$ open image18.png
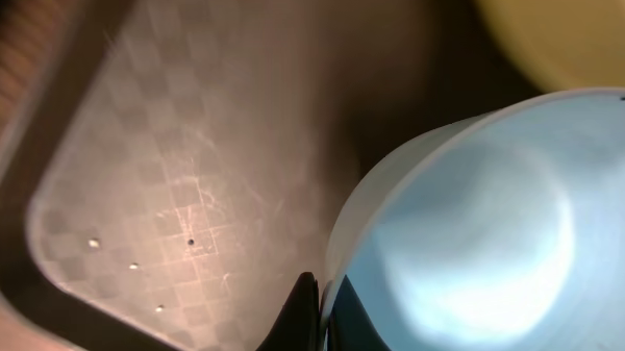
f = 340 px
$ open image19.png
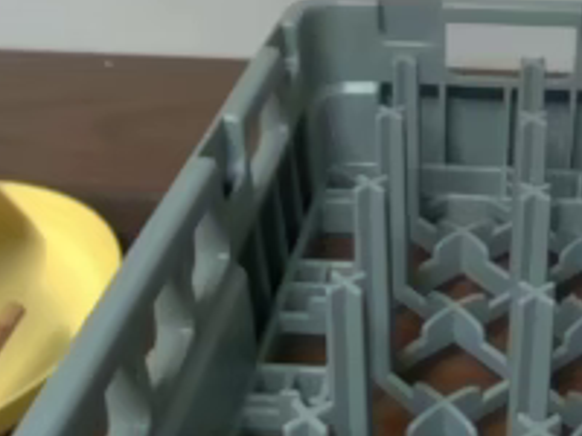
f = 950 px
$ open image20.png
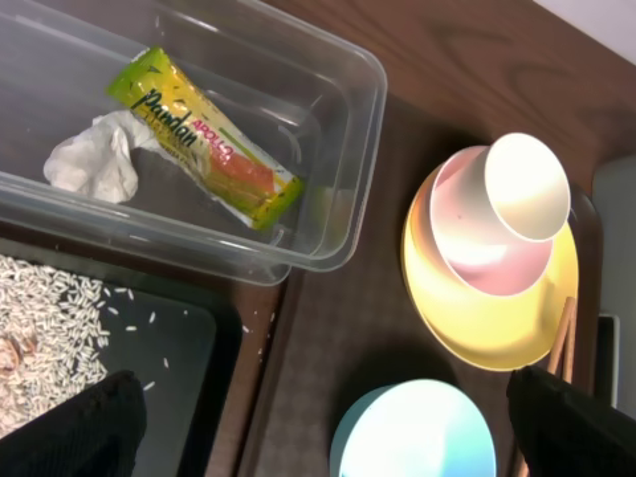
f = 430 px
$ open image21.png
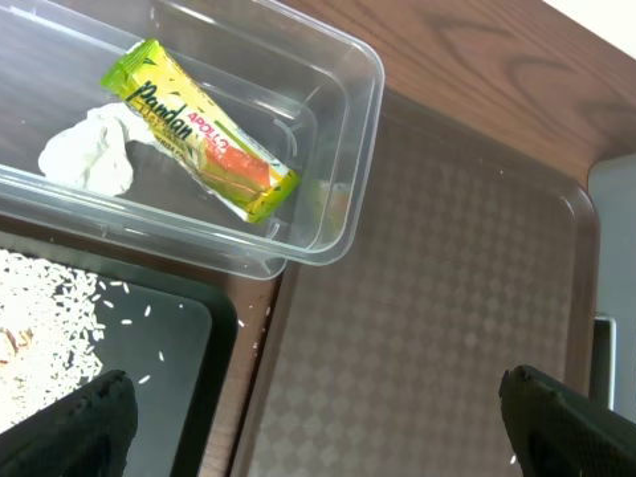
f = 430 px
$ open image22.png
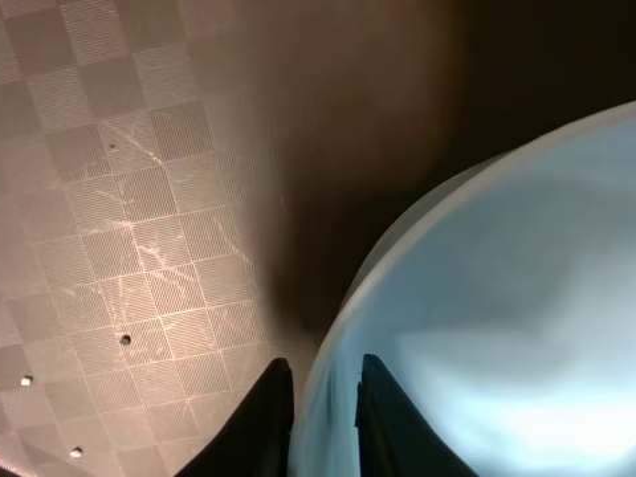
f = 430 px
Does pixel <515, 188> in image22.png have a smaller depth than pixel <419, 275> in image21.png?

Yes.

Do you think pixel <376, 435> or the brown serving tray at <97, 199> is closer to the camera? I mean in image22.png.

pixel <376, 435>

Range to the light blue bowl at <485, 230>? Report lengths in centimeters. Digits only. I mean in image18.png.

12.9

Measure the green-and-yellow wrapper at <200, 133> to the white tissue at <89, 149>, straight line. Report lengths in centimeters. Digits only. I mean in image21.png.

7.0

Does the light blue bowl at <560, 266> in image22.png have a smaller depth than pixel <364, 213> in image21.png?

Yes.

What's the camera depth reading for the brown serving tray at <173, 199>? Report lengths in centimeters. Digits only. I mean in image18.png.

15.5

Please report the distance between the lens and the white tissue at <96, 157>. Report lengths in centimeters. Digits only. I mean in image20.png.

25.3

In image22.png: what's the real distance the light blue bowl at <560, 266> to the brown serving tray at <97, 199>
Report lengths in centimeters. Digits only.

11.0

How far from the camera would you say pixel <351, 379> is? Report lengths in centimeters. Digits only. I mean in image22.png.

10.0

